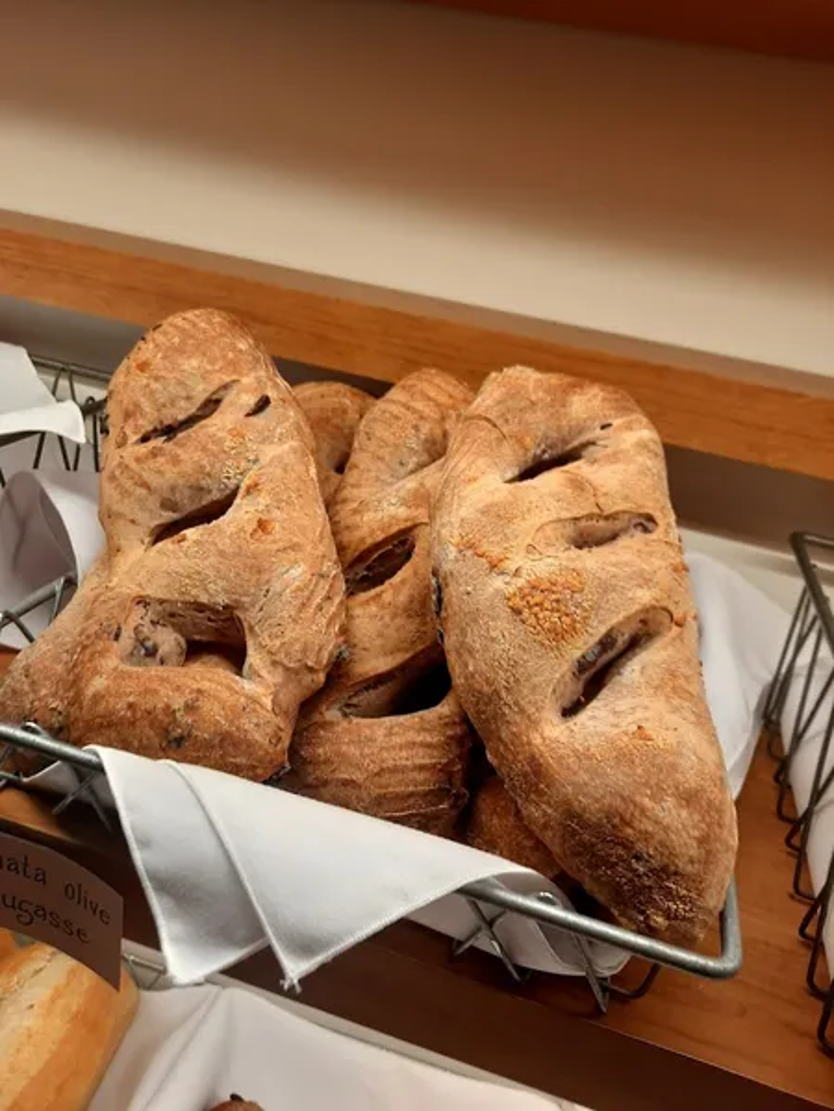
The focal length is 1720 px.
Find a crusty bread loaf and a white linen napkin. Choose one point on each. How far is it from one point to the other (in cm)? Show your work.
Crusty bread loaf: pixel (584, 647), depth: about 82.4 cm
White linen napkin: pixel (360, 861), depth: about 76.1 cm
Difference across the image: about 14.0 cm
Depth difference = 82.4 - 76.1 = 6.3 cm
Straight-line distance = sqrt(difference across the image^2 + depth difference^2) = sqrt(14.0^2 + 6.3^2) = 15.4 cm
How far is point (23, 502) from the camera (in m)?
1.10
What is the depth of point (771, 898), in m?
0.93
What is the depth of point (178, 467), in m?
0.92
